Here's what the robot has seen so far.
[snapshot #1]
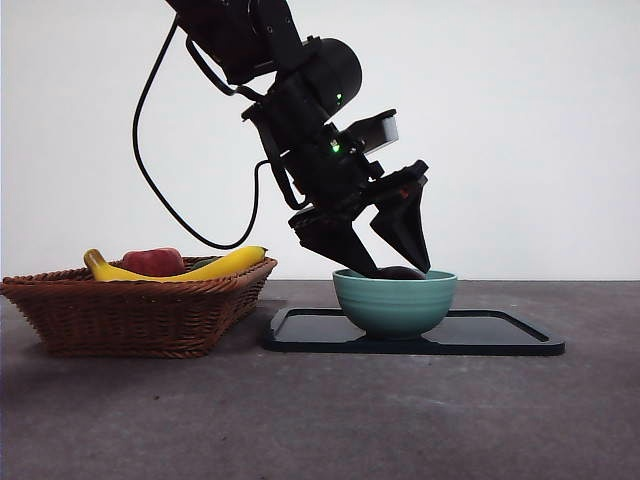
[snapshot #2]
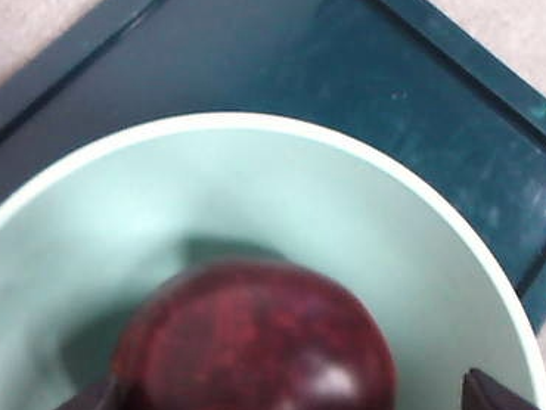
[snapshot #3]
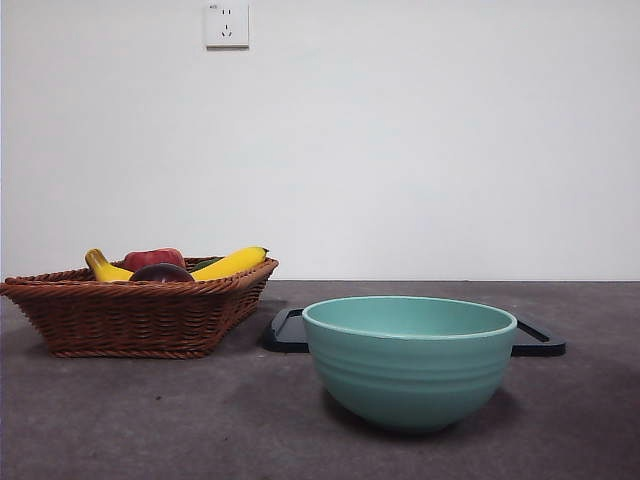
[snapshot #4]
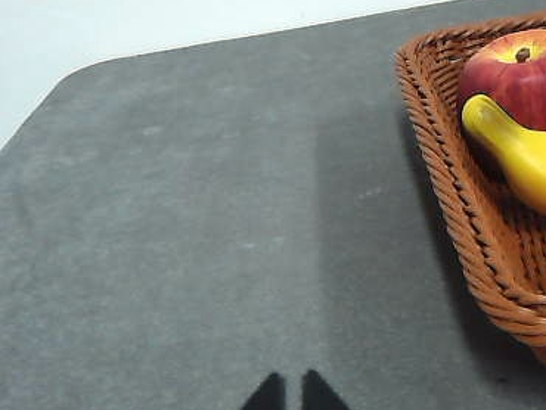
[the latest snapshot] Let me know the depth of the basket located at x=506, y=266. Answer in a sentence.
The camera is separated from the basket located at x=506, y=266 by 22.5cm.
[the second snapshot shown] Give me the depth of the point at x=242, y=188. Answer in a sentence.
The point at x=242, y=188 appears at a camera distance of 16.4cm.
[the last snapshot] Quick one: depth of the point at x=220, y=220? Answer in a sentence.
The distance between the lens and the point at x=220, y=220 is 40.9cm.
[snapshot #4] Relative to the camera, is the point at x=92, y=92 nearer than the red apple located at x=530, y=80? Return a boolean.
False
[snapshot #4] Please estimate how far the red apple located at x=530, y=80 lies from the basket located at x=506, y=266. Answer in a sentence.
From the red apple located at x=530, y=80 to the basket located at x=506, y=266 it is 13.4cm.
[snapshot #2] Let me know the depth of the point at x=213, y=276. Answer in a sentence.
In camera coordinates, the point at x=213, y=276 has a depth of 13.6cm.
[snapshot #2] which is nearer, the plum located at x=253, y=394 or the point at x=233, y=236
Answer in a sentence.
Of the plum located at x=253, y=394 and the point at x=233, y=236, the camera is closer to the plum located at x=253, y=394.
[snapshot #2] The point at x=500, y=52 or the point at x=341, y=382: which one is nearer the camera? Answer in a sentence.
Of the point at x=500, y=52 and the point at x=341, y=382, the lower depth value goes to the point at x=341, y=382.
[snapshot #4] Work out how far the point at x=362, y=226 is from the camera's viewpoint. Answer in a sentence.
The point at x=362, y=226 sits 37.3cm from the camera.
